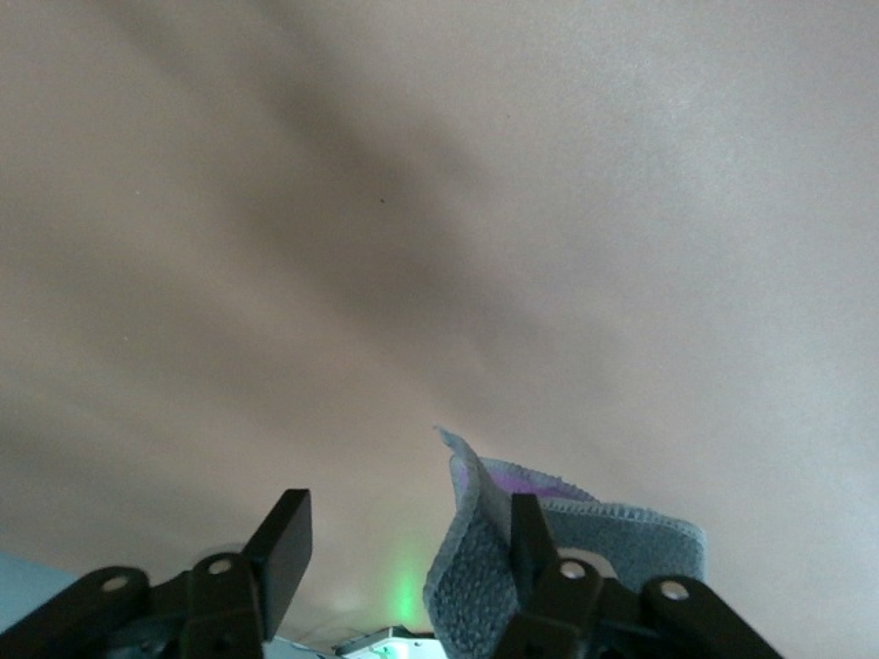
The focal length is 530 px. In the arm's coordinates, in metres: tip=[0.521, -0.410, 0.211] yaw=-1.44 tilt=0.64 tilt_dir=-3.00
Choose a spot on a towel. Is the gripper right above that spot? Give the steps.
Towel: pixel (469, 589)
Going straight down, the gripper lands at: (421, 207)
Error right in the image ≈ 0.018 m
Error up in the image ≈ -0.017 m
Image right, in the arm's axes = (cos(yaw), sin(yaw)) = (cos(-1.44), sin(-1.44)) = (0.130, -0.991)
Image up, in the arm's axes = (-sin(yaw), cos(yaw)) = (0.991, 0.130)
Move = error right · image right + error up · image up = 0.018 · (0.130, -0.991) + (-0.017) · (0.991, 0.130) = (-0.015, -0.020) m
Goal = tip + move = (0.521, -0.410) + (-0.015, -0.020) = (0.506, -0.430) m
Distance to move = √((-0.015)² + (-0.020)²) = 0.025 m
Lined up (within 0.02 m)? 0.025 ≥ 0.02, so no
